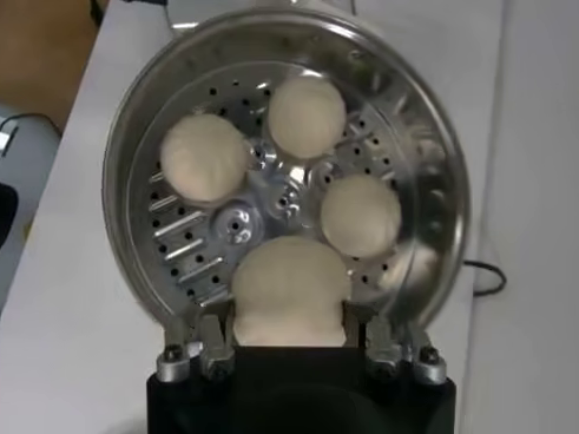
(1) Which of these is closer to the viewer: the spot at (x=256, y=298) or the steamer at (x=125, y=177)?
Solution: The spot at (x=256, y=298).
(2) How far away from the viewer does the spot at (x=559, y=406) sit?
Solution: 54.6cm.
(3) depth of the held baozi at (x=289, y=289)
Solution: 23.1cm.
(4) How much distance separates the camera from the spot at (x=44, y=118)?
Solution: 99.1cm.
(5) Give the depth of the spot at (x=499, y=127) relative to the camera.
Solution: 61.3cm.
